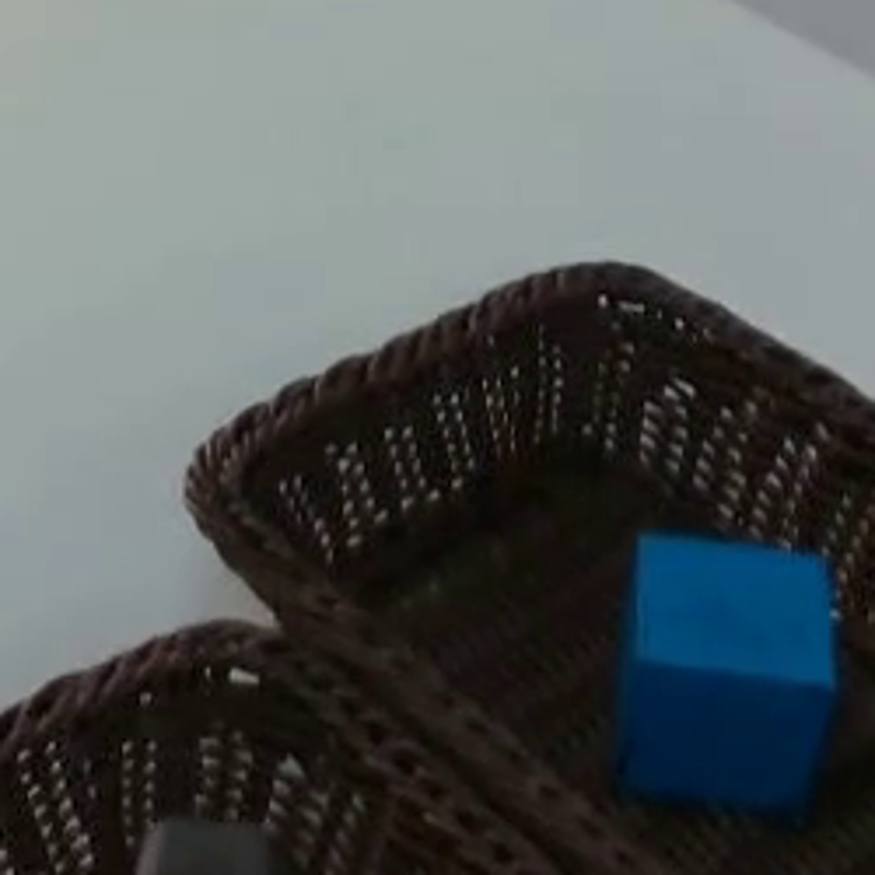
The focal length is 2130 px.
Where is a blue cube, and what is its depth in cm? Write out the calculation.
Pixel: (729, 631)
Endpoints: (713, 803), (747, 546)
Apparent span = √((747 - 713)² + (803 - 546)²) = 259 px
Actual span ≈ 6.9 cm
Distance = focal length × actual span / apparent span = 2130 × 6.9 / 259 = 56.7 cm
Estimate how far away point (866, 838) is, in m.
0.567
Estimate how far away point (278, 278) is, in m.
0.783
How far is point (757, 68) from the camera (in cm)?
91.5
